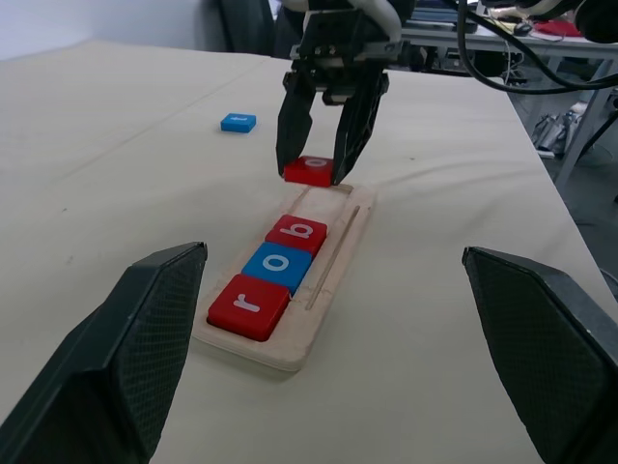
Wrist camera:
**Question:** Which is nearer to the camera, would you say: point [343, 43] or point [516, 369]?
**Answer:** point [516, 369]

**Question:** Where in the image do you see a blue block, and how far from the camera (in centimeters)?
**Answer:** [238, 122], 40.2 cm

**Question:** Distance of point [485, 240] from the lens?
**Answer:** about 26.0 cm

